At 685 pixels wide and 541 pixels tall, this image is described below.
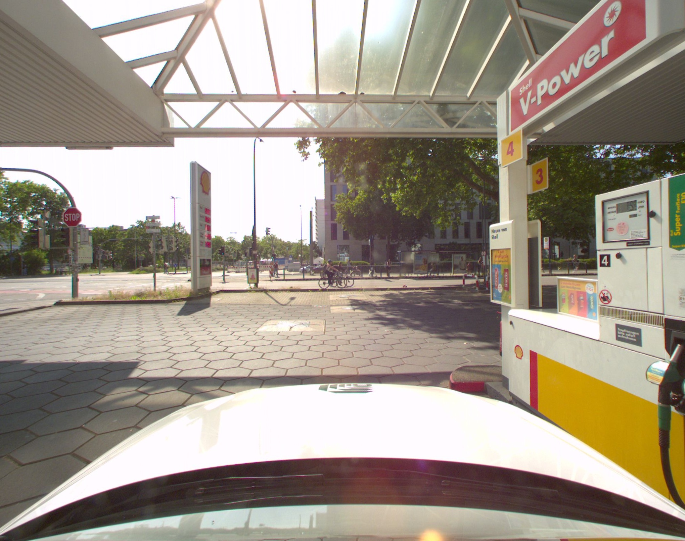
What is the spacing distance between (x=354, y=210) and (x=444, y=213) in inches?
937

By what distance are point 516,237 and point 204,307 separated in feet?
33.0

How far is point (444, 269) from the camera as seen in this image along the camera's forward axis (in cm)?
4179

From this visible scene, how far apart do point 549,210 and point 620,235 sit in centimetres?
5856

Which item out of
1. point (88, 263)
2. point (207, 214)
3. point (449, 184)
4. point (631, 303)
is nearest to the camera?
point (631, 303)

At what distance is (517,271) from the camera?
11.5 ft

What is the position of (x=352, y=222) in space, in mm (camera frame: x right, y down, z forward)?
(1471, -7657, 52154)

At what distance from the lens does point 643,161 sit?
12730mm

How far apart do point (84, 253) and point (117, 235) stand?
60.2 ft

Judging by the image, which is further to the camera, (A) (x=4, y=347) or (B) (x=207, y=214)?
(B) (x=207, y=214)

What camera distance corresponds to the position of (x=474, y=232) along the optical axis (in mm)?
66892

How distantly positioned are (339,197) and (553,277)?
176ft

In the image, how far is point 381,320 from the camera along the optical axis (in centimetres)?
866

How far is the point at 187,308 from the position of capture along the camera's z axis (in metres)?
10.9

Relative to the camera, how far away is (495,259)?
363 centimetres

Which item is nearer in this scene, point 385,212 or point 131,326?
point 131,326

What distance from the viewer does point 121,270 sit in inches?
2777

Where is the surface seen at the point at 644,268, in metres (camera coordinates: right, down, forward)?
(1.66, -0.01, 1.81)

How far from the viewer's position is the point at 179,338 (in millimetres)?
6462

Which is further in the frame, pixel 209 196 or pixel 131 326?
pixel 209 196

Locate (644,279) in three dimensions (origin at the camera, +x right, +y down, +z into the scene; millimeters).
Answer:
(1661, 49, 1809)

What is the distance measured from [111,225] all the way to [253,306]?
86.2 meters

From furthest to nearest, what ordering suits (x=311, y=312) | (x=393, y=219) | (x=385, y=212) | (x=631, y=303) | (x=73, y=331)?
(x=393, y=219)
(x=385, y=212)
(x=311, y=312)
(x=73, y=331)
(x=631, y=303)
